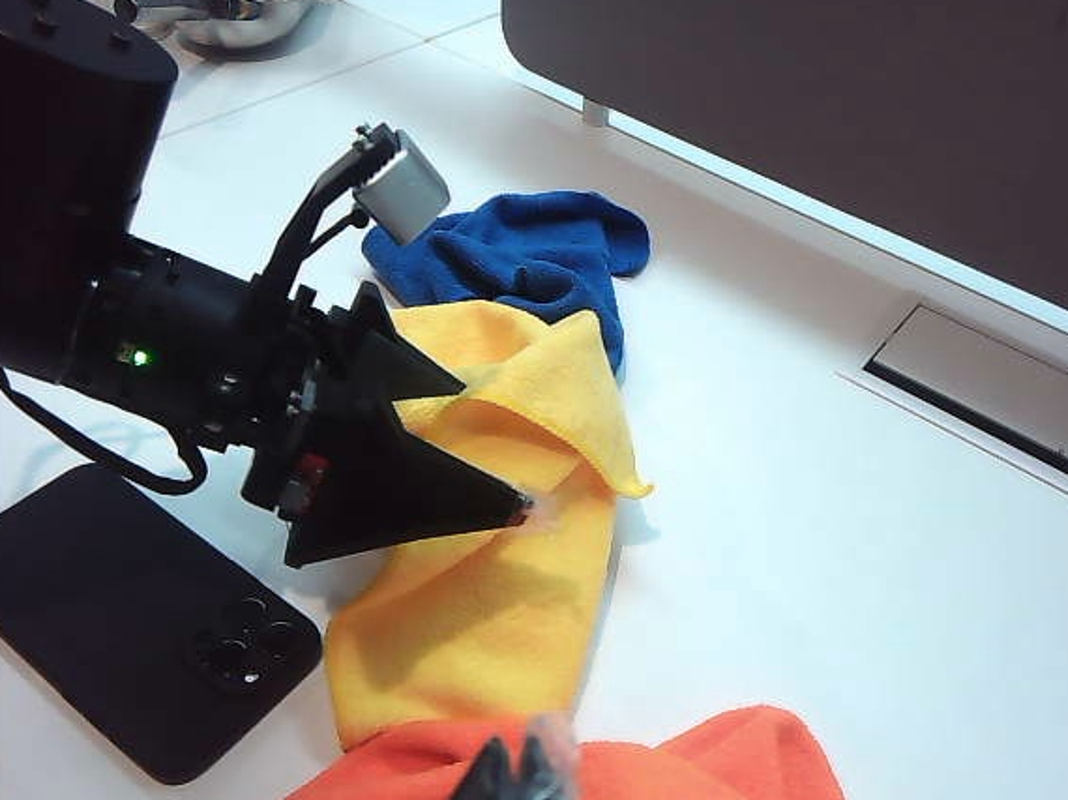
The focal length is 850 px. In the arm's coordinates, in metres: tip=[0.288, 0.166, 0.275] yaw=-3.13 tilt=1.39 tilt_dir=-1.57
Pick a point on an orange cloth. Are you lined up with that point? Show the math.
Orange cloth: at (739, 795)
Spot straight below the gripper: below the picture
Offset right in the picture ≈ 0.080 m
Offset up in the picture ≈ 0.094 m
Picture right, in the arm's axes = (cos(yaw), sin(yaw)) = (cos(-3.13), sin(-3.13)) = (-1.000, -0.012)
Picture up, in the arm's axes = (-sin(yaw), cos(yaw)) = (0.012, -1.000)
Move = offset right × picture right + offset up × picture up = 0.080 × (-1.000, -0.012) + 0.094 × (0.012, -1.000) = (-0.079, -0.095) m
New position = tip + move = (0.288, 0.166) + (-0.079, -0.095) = (0.209, 0.071) m
Length of the move = √((-0.079)² + (-0.095)²) = 0.124 m
Lined up (within 0.02 m)? 0.124 ≥ 0.02, so no
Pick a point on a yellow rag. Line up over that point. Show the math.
Yellow rag: at (471, 626)
Spot straight below the gripper: below the picture
Offset right in the picture ≈ -0.024 m
Offset up in the picture ≈ 0.158 m
Picture right, in the arm's axes = (cos(yaw), sin(yaw)) = (cos(-3.13), sin(-3.13)) = (-1.000, -0.012)
Picture up, in the arm's axes = (-sin(yaw), cos(yaw)) = (0.012, -1.000)
Move = offset right × picture right + offset up × picture up = -0.024 × (-1.000, -0.012) + 0.158 × (0.012, -1.000) = (0.026, -0.158) m
New position = tip + move = (0.288, 0.166) + (0.026, -0.158) = (0.314, 0.008) m
Length of the move = √(0.026² + (-0.158)²) = 0.160 m
Lined up already (within 0.02 m)? 0.160 ≥ 0.02, so no
